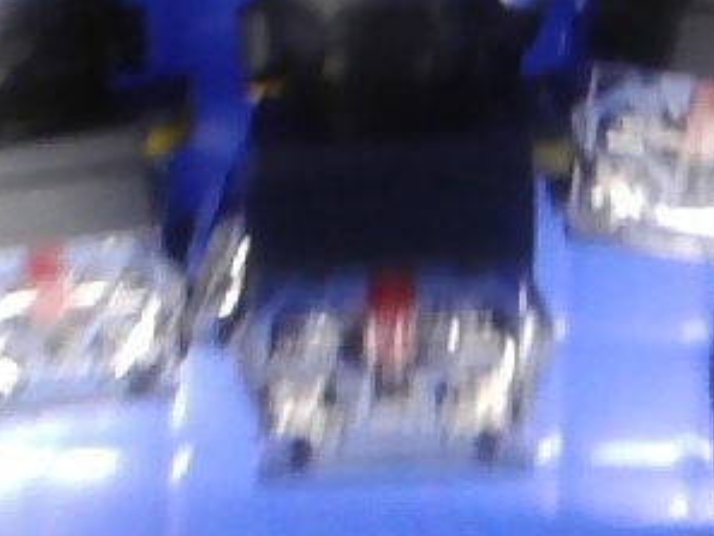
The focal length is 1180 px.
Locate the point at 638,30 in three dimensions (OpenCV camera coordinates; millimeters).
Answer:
(35, -30, 148)

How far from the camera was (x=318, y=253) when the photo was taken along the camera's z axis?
0.423 ft

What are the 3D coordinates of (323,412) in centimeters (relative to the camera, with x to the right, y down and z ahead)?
(-0.4, 1.6, 13.8)

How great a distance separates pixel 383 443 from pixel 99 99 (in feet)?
0.194

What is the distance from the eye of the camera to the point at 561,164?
5.95 inches

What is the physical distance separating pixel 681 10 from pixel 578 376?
0.065 meters

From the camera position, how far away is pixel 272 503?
19.7 centimetres

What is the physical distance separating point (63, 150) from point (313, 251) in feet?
0.138

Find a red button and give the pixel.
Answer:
[385, 111]

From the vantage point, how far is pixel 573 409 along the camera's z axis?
0.626 ft

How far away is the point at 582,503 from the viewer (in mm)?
197

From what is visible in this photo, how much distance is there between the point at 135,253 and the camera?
15.8 cm

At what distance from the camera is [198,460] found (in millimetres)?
196

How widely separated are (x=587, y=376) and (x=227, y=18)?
7.9 centimetres

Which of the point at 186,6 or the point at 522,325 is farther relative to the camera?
the point at 186,6

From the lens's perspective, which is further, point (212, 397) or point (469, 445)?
point (212, 397)

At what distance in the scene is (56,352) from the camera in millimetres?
161
